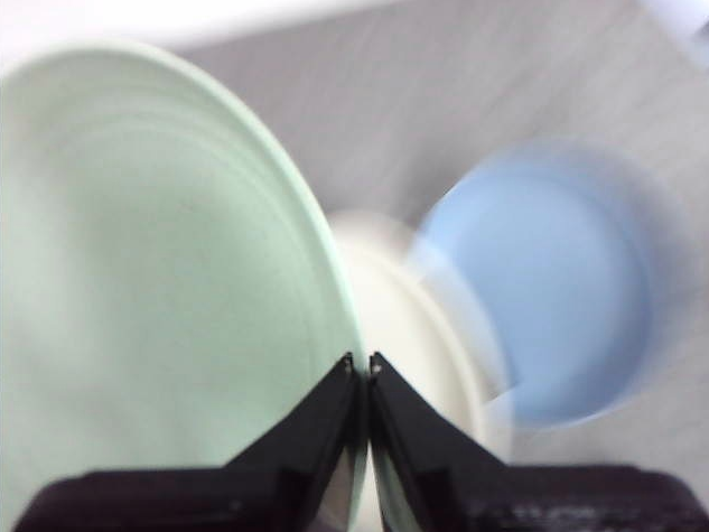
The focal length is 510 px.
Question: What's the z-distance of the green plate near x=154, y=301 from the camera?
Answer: about 17.5 centimetres

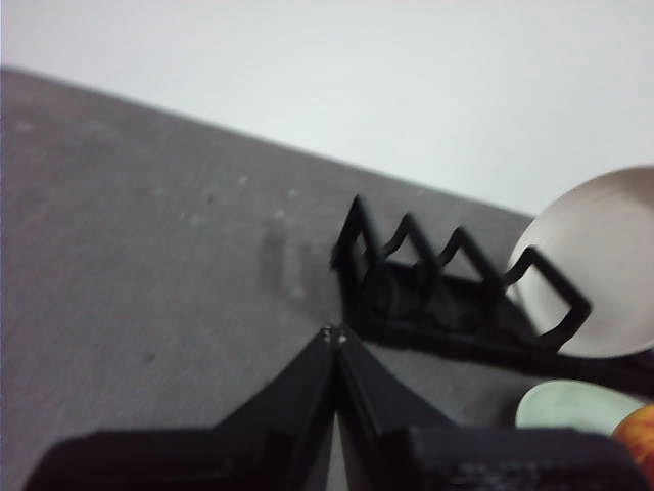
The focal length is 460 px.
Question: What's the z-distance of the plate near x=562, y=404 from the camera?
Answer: about 35.8 centimetres

